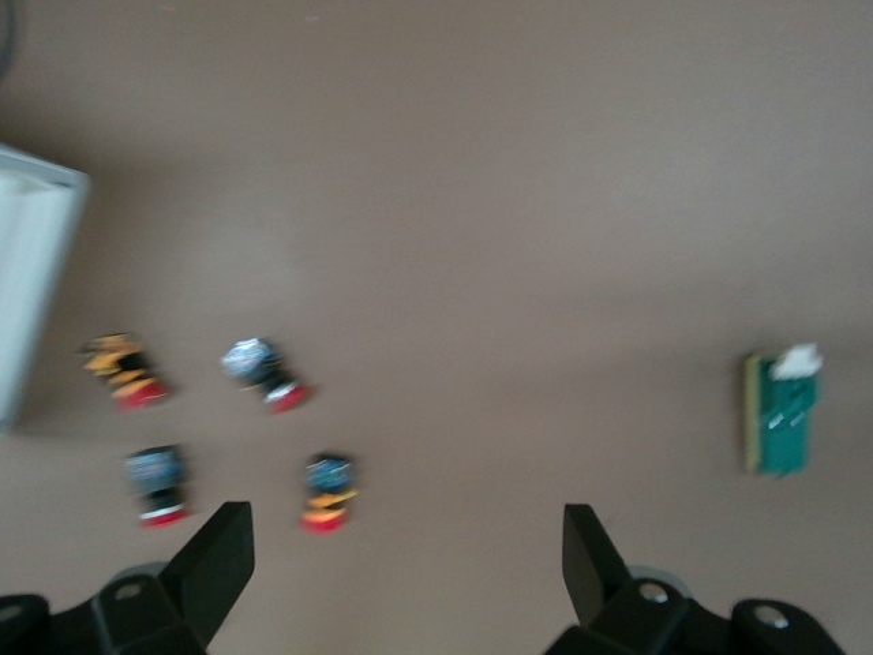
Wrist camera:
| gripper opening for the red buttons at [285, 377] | 4.3 centimeters |
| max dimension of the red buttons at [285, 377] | 8.6 centimeters |
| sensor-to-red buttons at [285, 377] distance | 53.4 centimeters |
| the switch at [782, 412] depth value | 52.9 centimeters |
